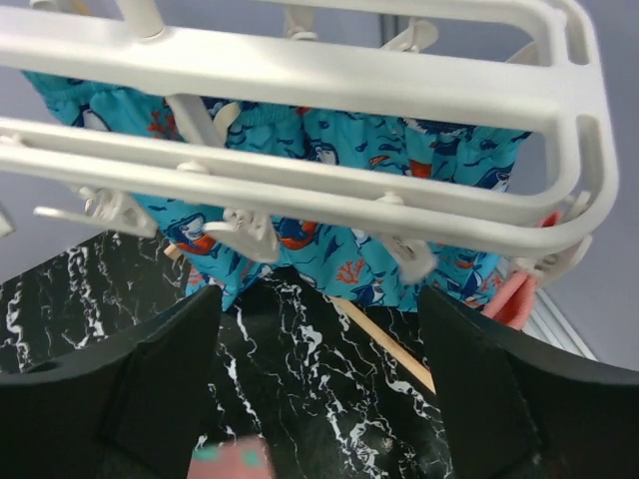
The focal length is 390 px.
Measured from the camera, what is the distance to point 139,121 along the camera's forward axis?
296 millimetres

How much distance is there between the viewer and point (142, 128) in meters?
0.30

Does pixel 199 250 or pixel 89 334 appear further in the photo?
pixel 89 334

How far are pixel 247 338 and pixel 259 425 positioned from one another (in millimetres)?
122

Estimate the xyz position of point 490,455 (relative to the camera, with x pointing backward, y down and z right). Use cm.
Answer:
(-8.4, 4.6, 3.6)

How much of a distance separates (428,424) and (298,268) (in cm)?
26.3

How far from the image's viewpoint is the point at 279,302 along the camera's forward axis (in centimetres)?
59.7

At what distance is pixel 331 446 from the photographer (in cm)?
50.4

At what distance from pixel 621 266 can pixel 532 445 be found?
0.42 m

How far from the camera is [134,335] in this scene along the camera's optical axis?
95 millimetres

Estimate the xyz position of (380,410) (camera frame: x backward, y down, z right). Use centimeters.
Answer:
(-51.0, 21.9, 7.5)

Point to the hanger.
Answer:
(329,75)

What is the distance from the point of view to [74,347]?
63.2 centimetres

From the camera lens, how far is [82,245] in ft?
2.35

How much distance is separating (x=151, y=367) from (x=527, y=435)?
77 millimetres

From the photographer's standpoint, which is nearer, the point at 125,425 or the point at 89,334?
the point at 125,425

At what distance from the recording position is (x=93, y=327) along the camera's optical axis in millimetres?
641

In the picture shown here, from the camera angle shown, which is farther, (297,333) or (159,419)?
(297,333)
